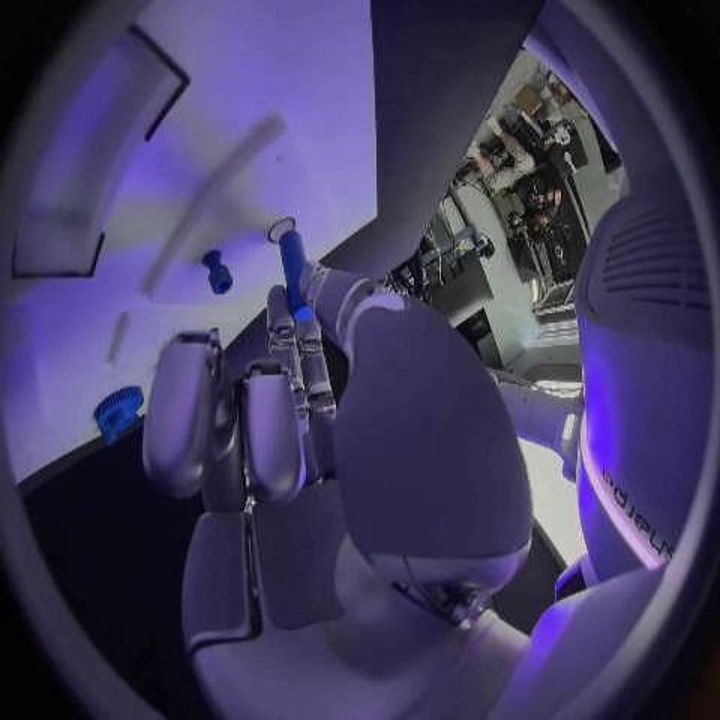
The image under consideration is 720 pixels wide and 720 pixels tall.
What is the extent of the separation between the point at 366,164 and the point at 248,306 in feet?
0.54

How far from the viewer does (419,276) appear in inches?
29.87

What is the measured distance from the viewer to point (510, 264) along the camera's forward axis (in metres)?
2.30

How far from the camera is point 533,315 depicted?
2321 mm

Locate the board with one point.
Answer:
(227, 105)

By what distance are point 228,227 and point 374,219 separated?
17.7 cm

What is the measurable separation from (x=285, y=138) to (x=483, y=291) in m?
1.58

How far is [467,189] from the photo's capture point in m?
2.23

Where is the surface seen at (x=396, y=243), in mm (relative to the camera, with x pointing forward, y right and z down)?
(373, 84, -185)

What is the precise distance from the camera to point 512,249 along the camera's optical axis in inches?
87.82

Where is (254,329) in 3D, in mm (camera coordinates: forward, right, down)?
(288, -153, -38)

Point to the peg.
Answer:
(291, 270)

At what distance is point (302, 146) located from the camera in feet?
0.26

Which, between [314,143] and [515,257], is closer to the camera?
[314,143]

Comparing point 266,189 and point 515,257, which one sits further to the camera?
point 515,257

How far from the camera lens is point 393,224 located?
0.27m

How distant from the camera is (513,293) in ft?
7.79

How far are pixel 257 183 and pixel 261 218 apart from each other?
2.4 cm

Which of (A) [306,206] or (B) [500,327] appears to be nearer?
(A) [306,206]
